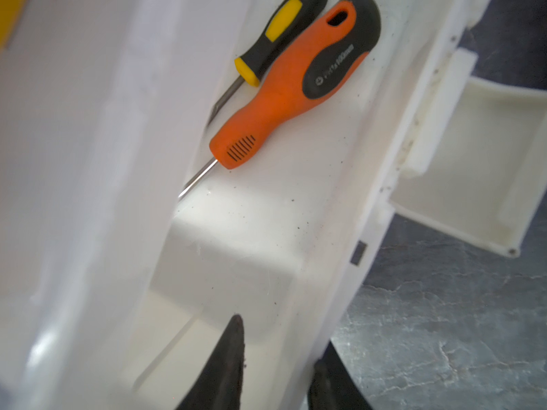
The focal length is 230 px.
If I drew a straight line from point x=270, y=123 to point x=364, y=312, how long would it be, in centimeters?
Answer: 11.3 cm.
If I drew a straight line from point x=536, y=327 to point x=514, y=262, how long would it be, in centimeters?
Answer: 3.3 cm.
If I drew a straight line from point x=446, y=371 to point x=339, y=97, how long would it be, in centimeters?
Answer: 15.3 cm.
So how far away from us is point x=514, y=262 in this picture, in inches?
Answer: 4.9 in.
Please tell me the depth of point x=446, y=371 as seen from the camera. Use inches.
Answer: 5.1 in.
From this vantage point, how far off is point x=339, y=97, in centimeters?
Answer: 12.4 cm.
